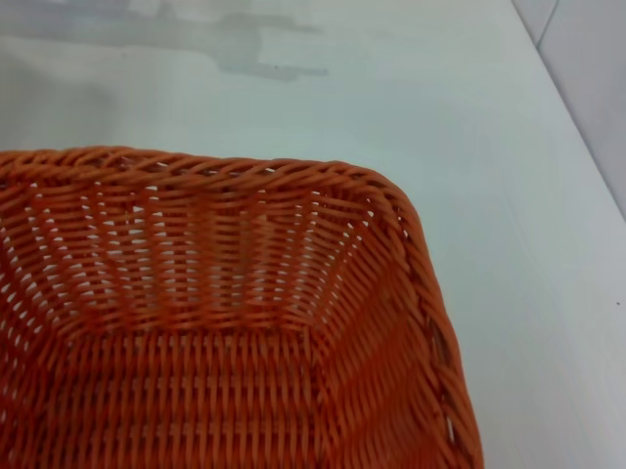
### Tell me the distance between the camera and the orange basket @ x=225, y=321. Report lengths in cm.
Depth: 31.0cm.

### Tell me the distance between the camera and the surface at x=442, y=34. Report lengths in cm.
Depth: 56.6cm.

### Tell me the distance between the camera and the surface at x=605, y=452. Report lengths in cm.
Depth: 30.6cm.

### Tell me the distance between the camera and the surface at x=463, y=100. Report lengths in cm.
Depth: 49.7cm.

### Tell me the distance between the camera and the surface at x=265, y=443. Report lengths in cm.
Depth: 27.6cm.

### Tell me the distance between the camera and the surface at x=23, y=122. Report lengths in cm.
Depth: 41.6cm.

